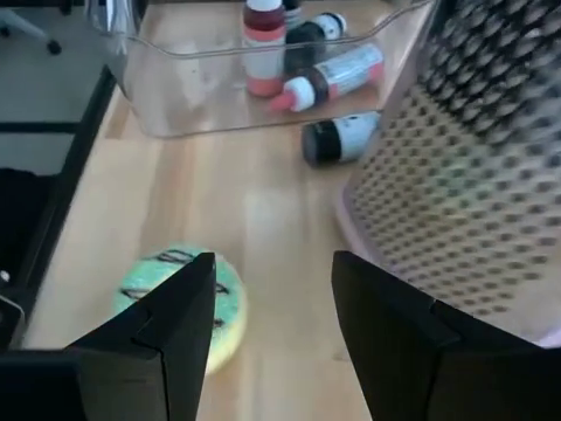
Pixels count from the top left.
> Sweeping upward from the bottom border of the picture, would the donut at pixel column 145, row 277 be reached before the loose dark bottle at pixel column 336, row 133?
yes
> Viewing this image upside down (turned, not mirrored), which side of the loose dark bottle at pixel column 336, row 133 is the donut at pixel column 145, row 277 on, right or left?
right
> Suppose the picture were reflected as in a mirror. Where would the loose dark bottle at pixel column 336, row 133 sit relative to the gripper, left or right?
left
